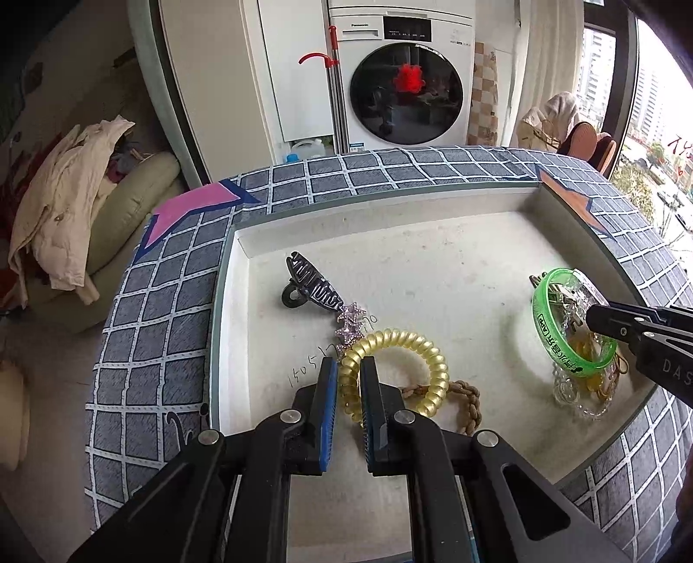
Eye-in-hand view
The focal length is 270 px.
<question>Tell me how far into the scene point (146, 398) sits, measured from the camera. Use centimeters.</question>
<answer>about 14.1 cm</answer>
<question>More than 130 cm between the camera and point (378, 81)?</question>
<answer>nope</answer>
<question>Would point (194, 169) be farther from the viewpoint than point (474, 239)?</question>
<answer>yep</answer>
